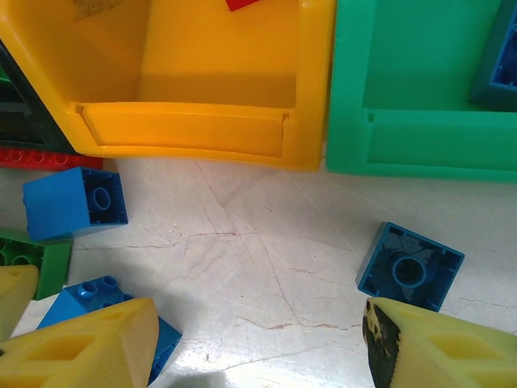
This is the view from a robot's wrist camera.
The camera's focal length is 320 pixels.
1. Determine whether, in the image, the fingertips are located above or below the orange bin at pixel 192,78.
below
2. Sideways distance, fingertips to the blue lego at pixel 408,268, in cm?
right: 6.6
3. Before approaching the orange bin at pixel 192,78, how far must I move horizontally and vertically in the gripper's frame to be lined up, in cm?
left: 3.7, up: 5.2
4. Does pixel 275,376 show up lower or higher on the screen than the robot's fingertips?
lower
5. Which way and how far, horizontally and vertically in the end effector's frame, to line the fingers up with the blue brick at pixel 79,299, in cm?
left: 9.0, down: 4.4
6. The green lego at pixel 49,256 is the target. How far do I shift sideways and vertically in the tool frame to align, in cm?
left: 11.8, down: 3.8
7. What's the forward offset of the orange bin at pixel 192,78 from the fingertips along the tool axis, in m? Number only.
0.122
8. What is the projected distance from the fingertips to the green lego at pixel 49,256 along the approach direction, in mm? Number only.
77
